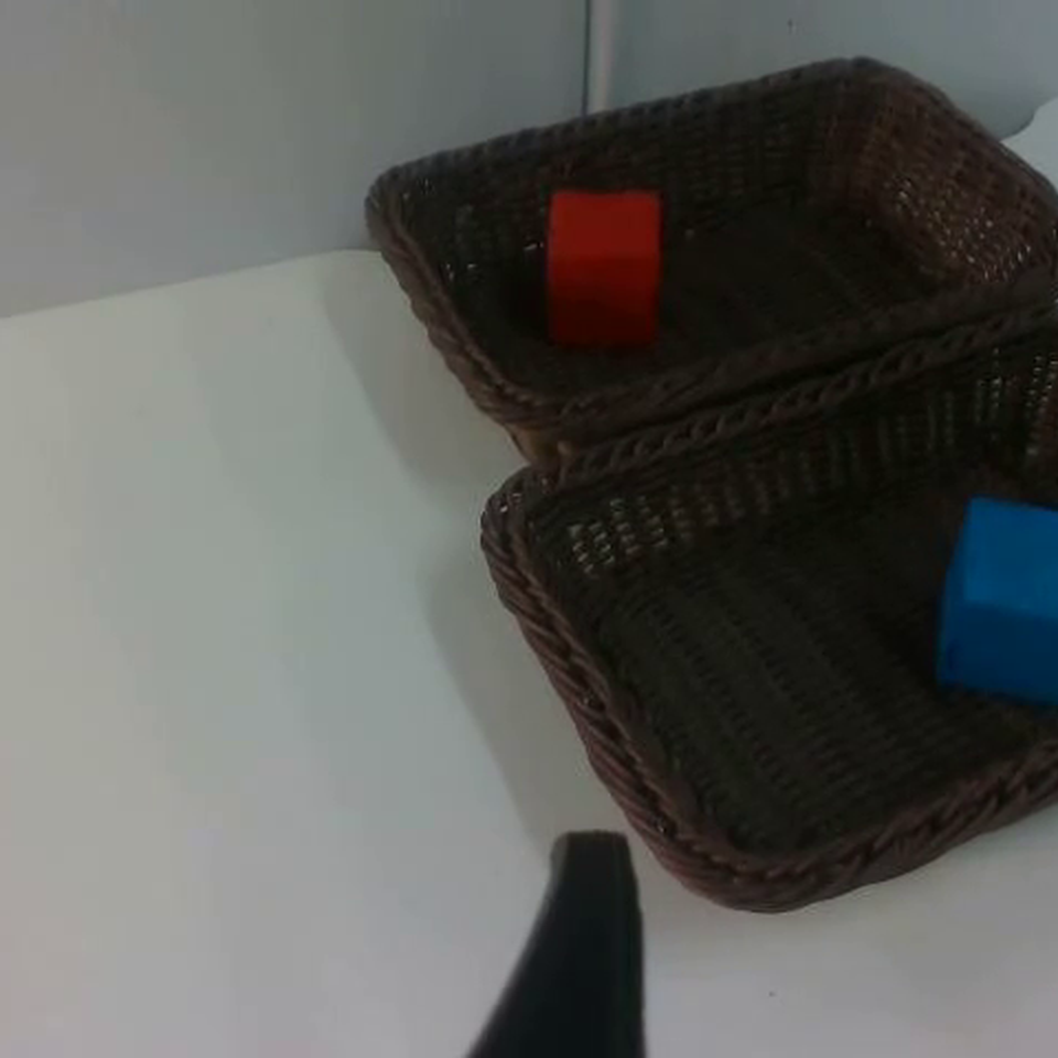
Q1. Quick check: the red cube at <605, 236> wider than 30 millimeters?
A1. Yes.

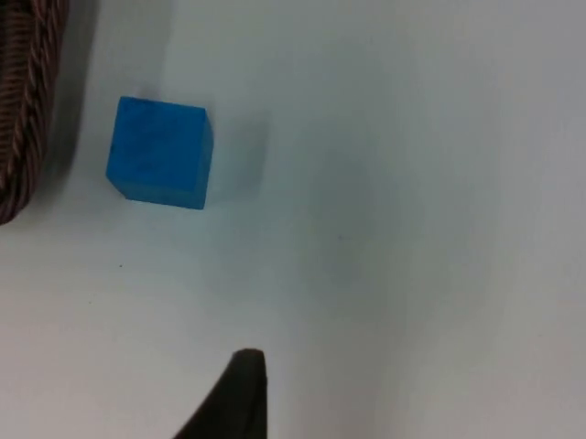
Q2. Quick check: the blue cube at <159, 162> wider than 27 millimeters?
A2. Yes.

